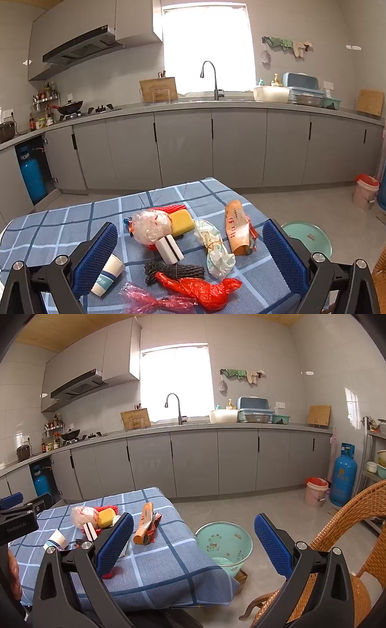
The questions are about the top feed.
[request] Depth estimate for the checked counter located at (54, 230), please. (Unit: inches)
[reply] Approx. 15.8 in
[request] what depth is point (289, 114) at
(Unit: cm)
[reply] Approx. 123.1 cm
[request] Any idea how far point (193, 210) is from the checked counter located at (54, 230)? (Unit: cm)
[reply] Approx. 45.7 cm
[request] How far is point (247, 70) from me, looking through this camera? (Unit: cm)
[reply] Approx. 166.8 cm
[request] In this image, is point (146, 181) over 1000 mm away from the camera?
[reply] Yes
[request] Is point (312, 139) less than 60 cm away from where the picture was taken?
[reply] No
